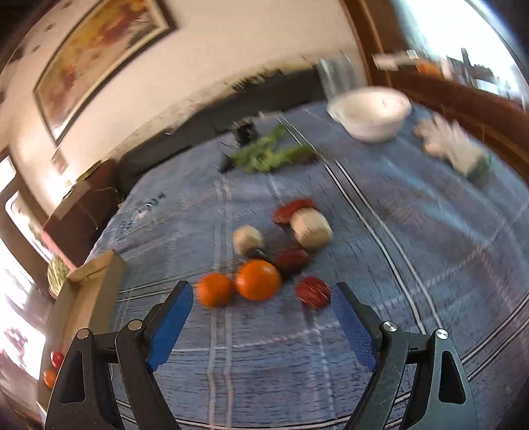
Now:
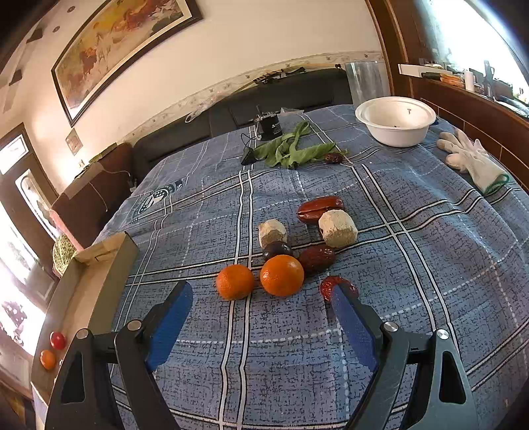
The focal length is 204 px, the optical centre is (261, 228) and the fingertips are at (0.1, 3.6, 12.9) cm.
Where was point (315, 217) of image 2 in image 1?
[289, 220]
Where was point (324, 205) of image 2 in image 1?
[298, 208]
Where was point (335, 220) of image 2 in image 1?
[307, 222]
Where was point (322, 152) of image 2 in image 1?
[298, 154]
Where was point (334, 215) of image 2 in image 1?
[306, 216]
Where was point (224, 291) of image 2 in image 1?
[205, 299]
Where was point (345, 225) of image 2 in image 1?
[319, 225]
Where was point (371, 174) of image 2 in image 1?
[346, 171]
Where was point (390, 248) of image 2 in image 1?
[368, 243]
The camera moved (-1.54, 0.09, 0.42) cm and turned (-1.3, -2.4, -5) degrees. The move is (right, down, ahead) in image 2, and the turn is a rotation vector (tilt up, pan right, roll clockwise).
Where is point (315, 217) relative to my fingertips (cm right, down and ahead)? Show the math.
Match in image 1: (289, 220)
Lens distortion: too large to triangulate
Depth by eye ≈ 19.0 cm
Right of the camera ≈ 5.2 cm
Down from the camera ≈ -1.1 cm
From the fingertips = (right, down, depth) − fingertips = (5.2, -1.1, 19.0) − (0.1, 3.6, 12.9) = (5.1, -4.7, 6.1) cm
Between the fingers? no
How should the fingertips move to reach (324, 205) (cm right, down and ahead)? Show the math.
Match in image 1: (298, 208)
Lens distortion: too large to triangulate
Depth by eye ≈ 18.6 cm
Right of the camera ≈ 6.0 cm
Down from the camera ≈ -2.1 cm
From the fingertips = (right, down, depth) − fingertips = (6.0, -2.1, 18.6) − (0.1, 3.6, 12.9) = (5.9, -5.7, 5.7) cm
Between the fingers? no
